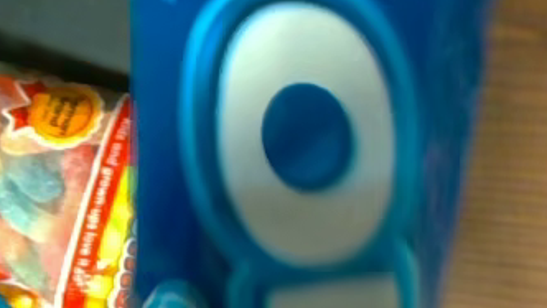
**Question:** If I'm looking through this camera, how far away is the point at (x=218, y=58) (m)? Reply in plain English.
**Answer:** The camera sees the point at (x=218, y=58) at a depth of 0.063 metres.

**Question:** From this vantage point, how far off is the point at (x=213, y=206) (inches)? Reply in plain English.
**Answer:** From the viewpoint of this photo, the point at (x=213, y=206) is 2.5 inches away.

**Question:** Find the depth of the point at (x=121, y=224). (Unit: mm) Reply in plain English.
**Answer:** The camera sees the point at (x=121, y=224) at a depth of 172 millimetres.

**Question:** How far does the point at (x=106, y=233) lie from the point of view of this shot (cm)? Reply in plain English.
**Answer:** The point at (x=106, y=233) lies at roughly 17.3 centimetres from the camera.

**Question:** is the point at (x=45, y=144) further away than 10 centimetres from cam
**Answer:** yes

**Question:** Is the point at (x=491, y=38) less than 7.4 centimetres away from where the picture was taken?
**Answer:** no

